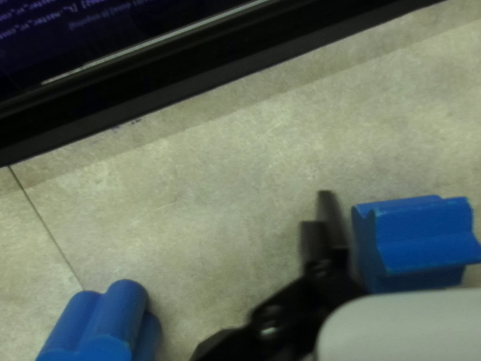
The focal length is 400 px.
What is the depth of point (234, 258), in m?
0.187
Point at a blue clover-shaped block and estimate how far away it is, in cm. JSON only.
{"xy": [96, 357], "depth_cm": 14.7}
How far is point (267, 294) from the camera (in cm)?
19.6
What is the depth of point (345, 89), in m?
0.166
